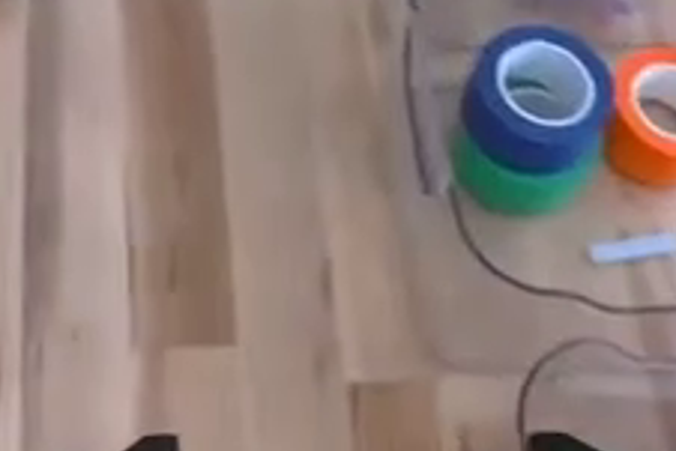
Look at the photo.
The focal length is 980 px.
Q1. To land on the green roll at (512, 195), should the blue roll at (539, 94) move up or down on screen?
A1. down

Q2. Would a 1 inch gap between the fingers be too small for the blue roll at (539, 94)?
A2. Yep.

